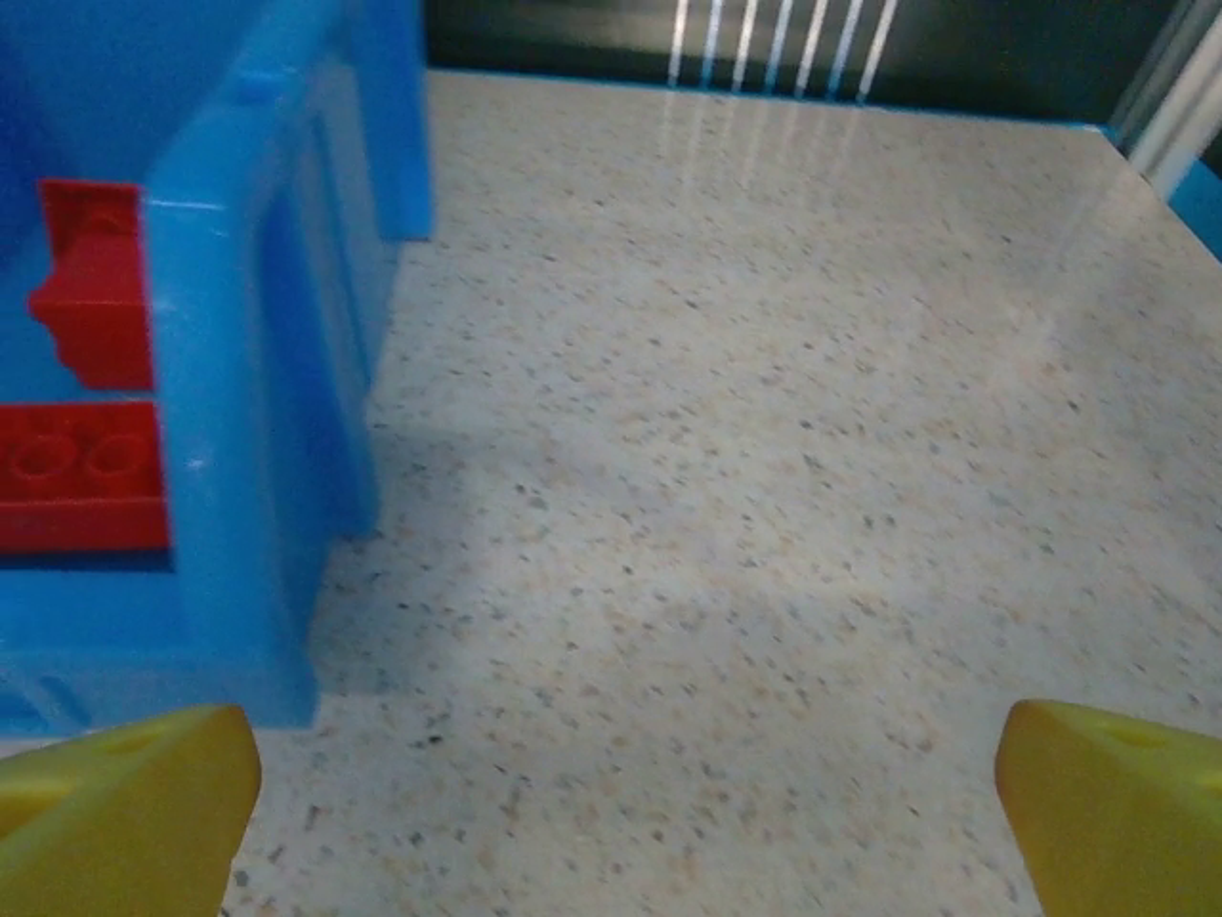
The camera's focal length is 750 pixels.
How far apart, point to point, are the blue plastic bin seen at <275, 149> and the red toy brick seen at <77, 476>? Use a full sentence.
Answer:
The straight-line distance between the blue plastic bin seen at <275, 149> and the red toy brick seen at <77, 476> is 10.8cm.
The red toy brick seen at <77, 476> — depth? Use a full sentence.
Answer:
As far as I can tell, the red toy brick seen at <77, 476> is 17.2cm from the camera.
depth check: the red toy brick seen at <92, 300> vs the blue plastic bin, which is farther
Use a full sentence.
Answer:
Out of the red toy brick seen at <92, 300> and the blue plastic bin, the one further from the camera is the red toy brick.
